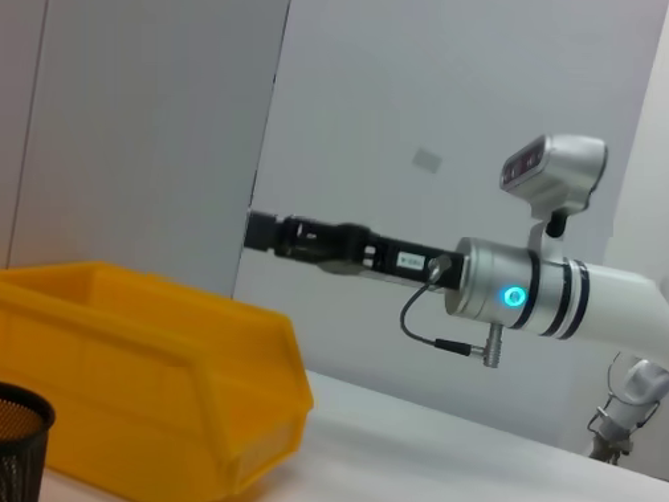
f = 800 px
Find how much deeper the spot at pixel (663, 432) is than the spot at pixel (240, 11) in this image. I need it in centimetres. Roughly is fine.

150

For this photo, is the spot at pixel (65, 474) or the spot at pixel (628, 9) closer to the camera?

spot at pixel (65, 474)

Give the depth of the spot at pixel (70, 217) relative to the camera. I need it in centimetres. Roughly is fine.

63

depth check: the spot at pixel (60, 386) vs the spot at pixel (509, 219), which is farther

spot at pixel (509, 219)

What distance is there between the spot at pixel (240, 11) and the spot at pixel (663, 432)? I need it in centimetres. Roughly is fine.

196

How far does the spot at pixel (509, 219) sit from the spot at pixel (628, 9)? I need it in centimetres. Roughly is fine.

24

